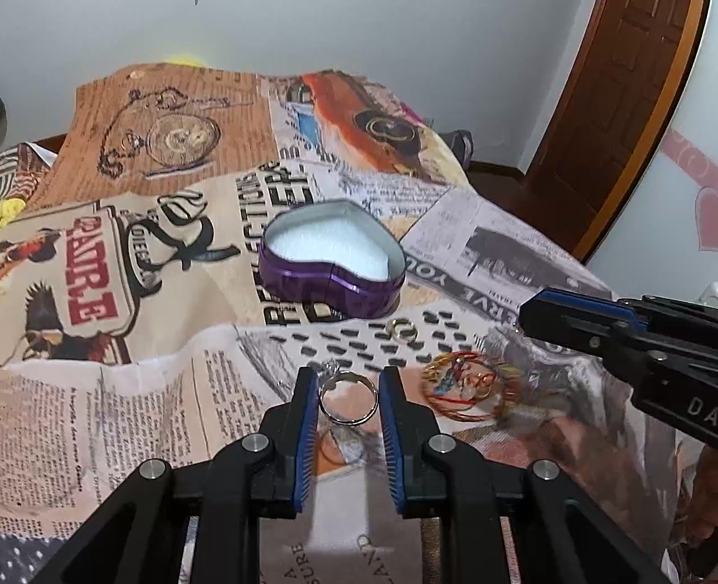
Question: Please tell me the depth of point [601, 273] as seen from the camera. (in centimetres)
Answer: Roughly 104.1 centimetres.

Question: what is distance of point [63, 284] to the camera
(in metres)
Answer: That's 0.184 metres.

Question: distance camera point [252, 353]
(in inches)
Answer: Approximately 7.2 inches.

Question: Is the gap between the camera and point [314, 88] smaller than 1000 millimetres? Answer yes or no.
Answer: Yes

